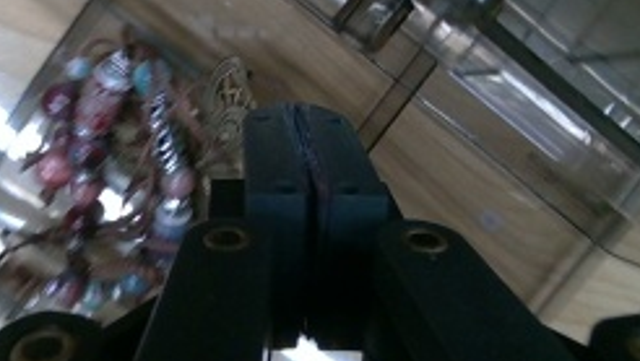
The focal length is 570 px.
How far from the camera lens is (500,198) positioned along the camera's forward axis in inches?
6.54

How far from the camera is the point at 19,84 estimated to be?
135 mm

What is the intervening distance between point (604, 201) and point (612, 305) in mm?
32

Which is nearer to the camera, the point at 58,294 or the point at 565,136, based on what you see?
the point at 58,294

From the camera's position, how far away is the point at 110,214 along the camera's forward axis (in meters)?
0.144

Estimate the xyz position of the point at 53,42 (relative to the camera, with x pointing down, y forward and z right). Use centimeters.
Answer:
(-3.5, 13.5, -6.8)

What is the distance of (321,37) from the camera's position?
0.484ft

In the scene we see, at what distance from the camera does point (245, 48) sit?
0.144 m

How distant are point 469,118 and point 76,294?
0.114 m

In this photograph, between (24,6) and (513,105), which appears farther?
(513,105)

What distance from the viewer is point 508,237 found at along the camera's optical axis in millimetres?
169

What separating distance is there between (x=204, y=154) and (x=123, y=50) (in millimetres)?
36

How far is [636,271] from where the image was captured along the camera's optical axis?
179 millimetres

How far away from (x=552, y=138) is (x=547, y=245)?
0.030 metres

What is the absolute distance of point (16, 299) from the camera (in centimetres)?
14.5

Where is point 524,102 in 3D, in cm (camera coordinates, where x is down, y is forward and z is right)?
(-2.2, 16.1, 5.5)

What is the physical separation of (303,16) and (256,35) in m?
0.013

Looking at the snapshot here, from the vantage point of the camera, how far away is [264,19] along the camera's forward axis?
0.144 m

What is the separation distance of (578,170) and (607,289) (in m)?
0.037

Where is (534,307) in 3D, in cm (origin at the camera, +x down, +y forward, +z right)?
(3.6, 17.5, 6.0)
